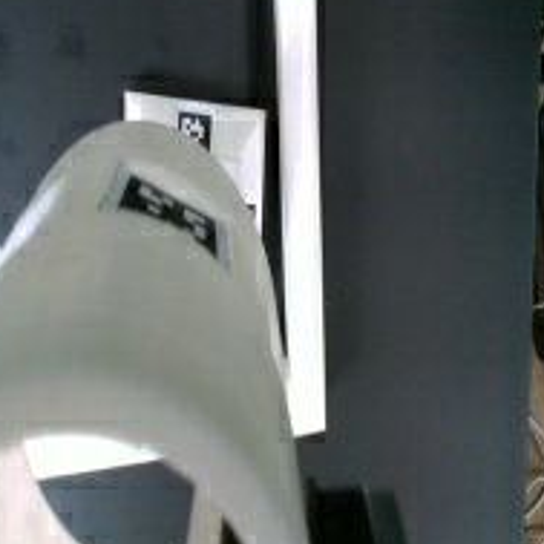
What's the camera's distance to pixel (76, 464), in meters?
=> about 0.283 meters
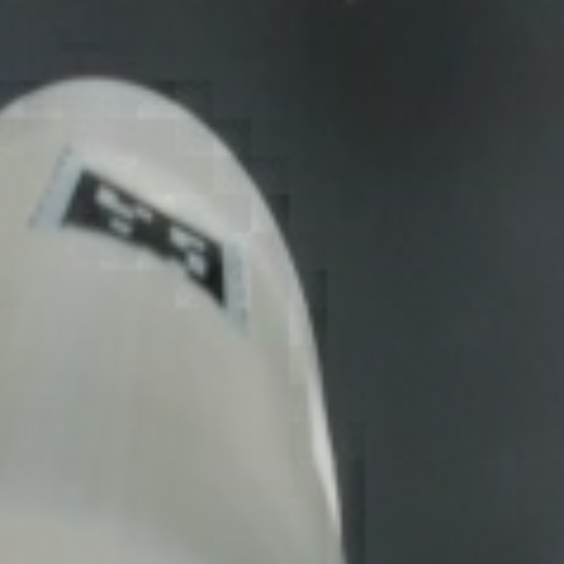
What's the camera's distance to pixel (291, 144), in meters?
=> about 0.228 meters
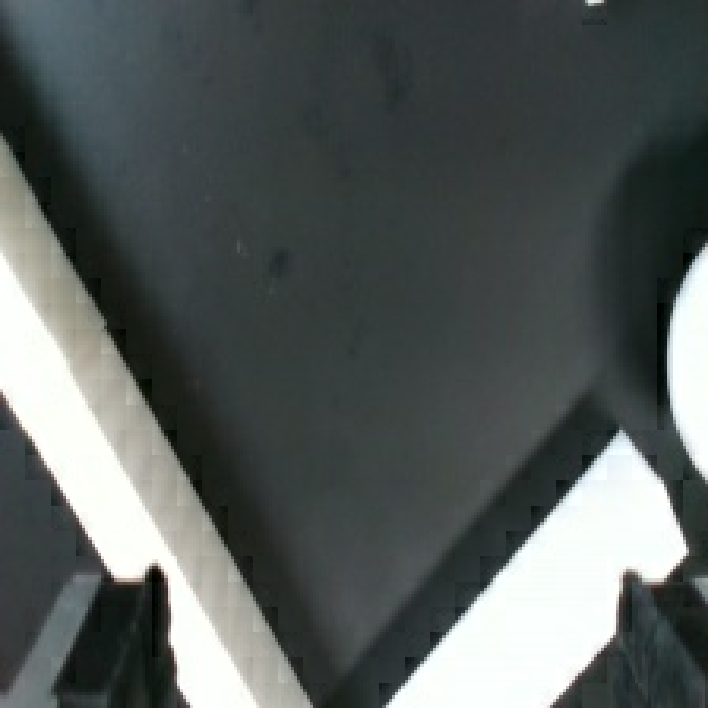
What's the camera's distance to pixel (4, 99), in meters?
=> about 0.188 meters
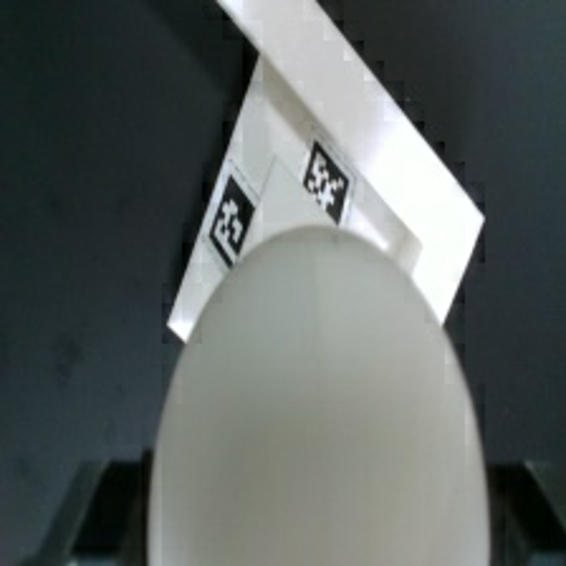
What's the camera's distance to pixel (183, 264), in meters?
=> about 0.201 meters
